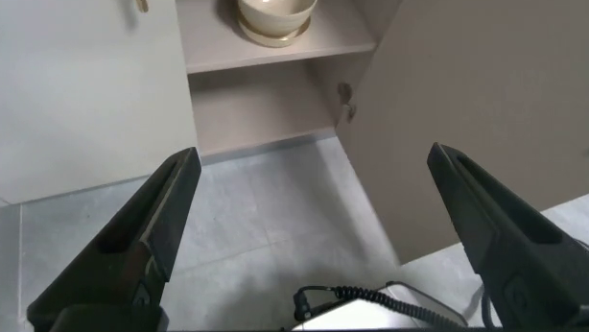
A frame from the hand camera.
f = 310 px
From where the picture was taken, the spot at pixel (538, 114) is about 18in away.
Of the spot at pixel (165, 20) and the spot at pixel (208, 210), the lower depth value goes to the spot at pixel (165, 20).
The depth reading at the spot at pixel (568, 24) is 15in.
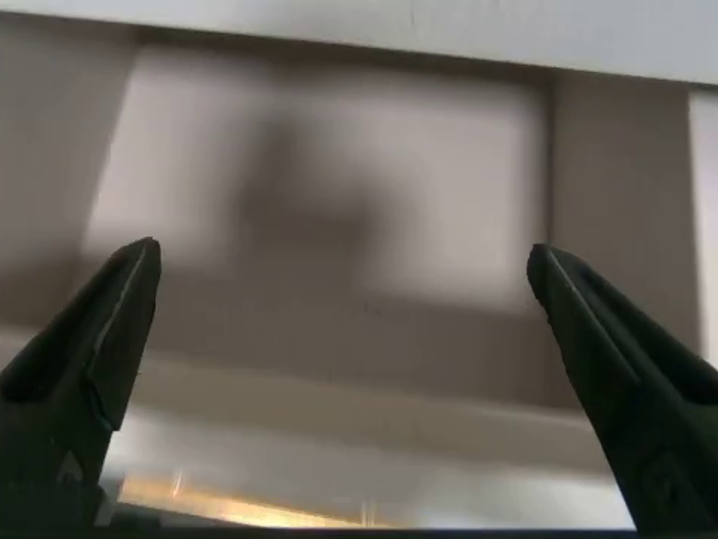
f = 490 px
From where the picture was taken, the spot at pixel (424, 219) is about 13in away.
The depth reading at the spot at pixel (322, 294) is 12in.
